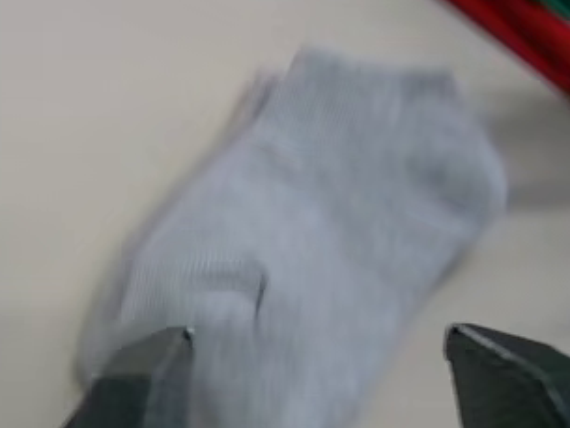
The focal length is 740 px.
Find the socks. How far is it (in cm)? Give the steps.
Location: (337, 251)
Edge pixels: (185, 176), (407, 331)
Size in pixels = sqrt((407 - 185)^2 + (331 - 176)^2) = 271 px
Physical size: about 8.1 cm
Depth = focal length * physical size / size in pixels = 740 * 8.1 / 271 = 22.1 cm
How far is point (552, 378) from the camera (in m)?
0.074
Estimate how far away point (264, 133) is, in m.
0.239
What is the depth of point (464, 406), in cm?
9.7
